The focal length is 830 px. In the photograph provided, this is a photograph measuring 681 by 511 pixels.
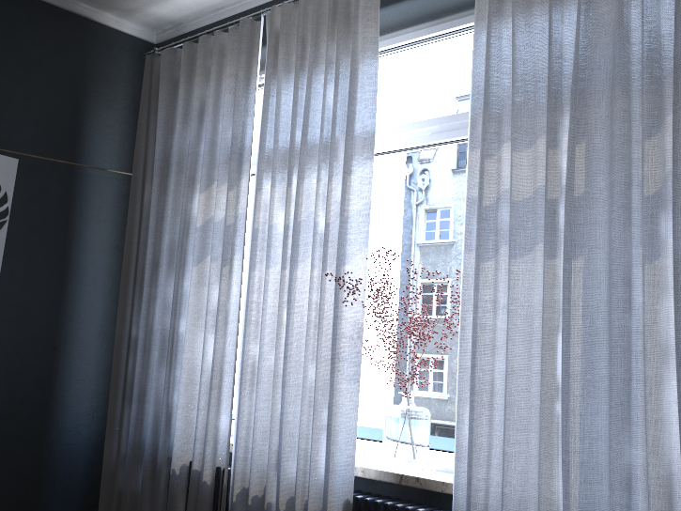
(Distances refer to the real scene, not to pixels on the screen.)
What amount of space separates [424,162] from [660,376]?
150 centimetres

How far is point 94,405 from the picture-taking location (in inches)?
169

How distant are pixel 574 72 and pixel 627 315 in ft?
2.55

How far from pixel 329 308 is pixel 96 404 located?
1.75m

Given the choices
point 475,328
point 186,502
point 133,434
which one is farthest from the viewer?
point 133,434

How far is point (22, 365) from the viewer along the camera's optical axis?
4002mm

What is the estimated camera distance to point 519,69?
2.77 m

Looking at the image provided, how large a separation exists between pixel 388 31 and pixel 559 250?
1.60 m

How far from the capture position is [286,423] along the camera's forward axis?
3260 mm

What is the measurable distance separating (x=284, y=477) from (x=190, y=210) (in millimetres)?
1404

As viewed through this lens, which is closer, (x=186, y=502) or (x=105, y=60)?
(x=186, y=502)

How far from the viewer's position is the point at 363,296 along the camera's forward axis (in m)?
3.17

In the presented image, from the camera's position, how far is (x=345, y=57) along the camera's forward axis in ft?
11.0

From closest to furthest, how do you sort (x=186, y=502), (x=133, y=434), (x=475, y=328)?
(x=475, y=328) → (x=186, y=502) → (x=133, y=434)

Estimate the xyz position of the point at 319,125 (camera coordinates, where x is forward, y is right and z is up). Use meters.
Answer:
(3.44, -0.09, 0.54)

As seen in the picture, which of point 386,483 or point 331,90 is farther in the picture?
point 331,90

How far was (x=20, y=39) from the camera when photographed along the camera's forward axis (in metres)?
4.06

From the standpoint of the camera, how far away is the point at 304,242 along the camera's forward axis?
3.37 meters

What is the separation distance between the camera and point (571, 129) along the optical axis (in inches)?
103

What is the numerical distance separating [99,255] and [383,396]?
5.85 ft

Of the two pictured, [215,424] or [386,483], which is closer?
[386,483]

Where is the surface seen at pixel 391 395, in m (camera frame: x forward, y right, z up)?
(3.48, 0.21, -0.58)

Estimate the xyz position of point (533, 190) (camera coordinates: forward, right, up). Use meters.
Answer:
(2.71, 0.62, 0.21)
